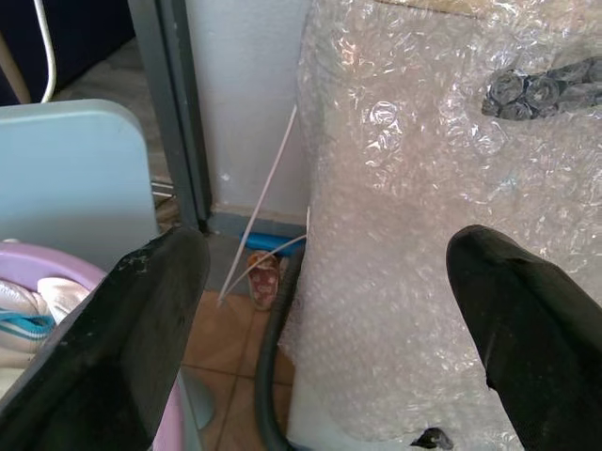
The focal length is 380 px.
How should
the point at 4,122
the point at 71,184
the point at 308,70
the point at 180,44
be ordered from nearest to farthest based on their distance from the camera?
the point at 308,70
the point at 4,122
the point at 71,184
the point at 180,44

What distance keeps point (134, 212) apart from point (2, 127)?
11.6cm

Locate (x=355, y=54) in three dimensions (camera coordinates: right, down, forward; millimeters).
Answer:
(21, -70, 157)

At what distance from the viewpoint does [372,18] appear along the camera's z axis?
0.144 meters

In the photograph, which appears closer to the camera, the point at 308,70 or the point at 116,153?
the point at 308,70

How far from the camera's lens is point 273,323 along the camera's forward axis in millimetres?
865

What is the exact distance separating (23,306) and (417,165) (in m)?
0.266

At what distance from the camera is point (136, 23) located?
2.192 ft

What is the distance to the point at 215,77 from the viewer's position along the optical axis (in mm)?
775

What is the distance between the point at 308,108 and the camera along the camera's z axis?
204 mm

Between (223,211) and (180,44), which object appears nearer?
(180,44)

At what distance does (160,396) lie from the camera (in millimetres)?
73

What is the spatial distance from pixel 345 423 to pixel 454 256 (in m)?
0.249

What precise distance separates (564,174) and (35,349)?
11.98 inches

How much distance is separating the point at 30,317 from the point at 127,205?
0.414ft

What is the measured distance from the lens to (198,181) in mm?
883

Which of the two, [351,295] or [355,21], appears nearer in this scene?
[355,21]

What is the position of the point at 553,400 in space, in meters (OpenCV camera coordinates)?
(0.041, 0.029, 0.062)

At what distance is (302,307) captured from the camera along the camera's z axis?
0.311 m

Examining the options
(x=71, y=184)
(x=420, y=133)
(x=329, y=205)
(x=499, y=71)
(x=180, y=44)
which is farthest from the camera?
(x=180, y=44)

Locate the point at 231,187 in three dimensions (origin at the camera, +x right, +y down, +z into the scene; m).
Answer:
(-0.176, -0.092, 0.932)

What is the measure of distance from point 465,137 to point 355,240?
8.4 centimetres

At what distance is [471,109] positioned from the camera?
0.473ft
